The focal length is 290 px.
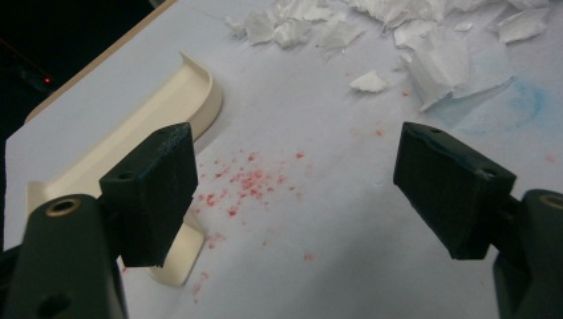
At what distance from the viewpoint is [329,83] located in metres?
0.19

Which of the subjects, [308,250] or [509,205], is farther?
[308,250]

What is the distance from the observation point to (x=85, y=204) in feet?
0.23

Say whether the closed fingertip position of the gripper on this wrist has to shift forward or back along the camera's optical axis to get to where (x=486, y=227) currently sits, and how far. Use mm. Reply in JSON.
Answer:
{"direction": "back", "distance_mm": 32}

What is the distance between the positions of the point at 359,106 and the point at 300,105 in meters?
0.04

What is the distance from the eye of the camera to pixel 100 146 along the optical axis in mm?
258

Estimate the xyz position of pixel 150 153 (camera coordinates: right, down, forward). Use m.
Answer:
(-0.039, -0.002, 0.085)

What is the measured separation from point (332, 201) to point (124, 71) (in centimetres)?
30.8

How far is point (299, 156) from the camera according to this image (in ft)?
0.56

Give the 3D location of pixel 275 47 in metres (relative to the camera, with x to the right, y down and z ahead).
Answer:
(-0.005, -0.094, 0.239)

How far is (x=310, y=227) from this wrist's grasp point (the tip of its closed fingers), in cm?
5.3

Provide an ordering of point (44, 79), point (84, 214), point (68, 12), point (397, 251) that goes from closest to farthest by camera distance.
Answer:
point (84, 214)
point (397, 251)
point (68, 12)
point (44, 79)

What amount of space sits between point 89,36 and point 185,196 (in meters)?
1.79

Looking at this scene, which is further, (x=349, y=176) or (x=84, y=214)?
(x=349, y=176)

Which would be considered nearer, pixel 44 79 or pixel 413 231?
pixel 413 231

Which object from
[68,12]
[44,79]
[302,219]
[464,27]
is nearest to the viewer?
[302,219]

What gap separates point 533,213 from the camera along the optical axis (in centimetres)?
6.6

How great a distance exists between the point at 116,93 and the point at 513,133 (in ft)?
1.12

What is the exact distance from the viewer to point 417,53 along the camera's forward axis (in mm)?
162

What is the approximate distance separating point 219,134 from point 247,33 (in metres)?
0.11

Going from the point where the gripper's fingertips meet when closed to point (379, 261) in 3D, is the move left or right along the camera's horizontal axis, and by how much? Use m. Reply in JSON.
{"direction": "right", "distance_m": 0.037}

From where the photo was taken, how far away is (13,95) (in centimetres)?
124.8

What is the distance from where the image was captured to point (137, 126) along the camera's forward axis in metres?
0.25

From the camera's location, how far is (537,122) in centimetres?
12.8

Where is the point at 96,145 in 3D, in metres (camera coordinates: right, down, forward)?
(-0.167, -0.013, 0.258)

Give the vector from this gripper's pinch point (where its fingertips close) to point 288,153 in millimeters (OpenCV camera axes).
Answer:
(0, 1, 66)
